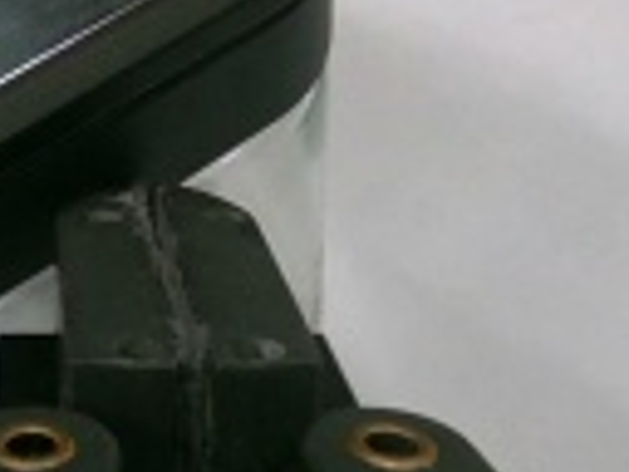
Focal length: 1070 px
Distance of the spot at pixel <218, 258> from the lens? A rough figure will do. 9 cm
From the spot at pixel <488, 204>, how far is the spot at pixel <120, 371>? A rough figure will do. 13 cm
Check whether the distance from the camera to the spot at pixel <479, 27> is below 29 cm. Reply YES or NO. YES
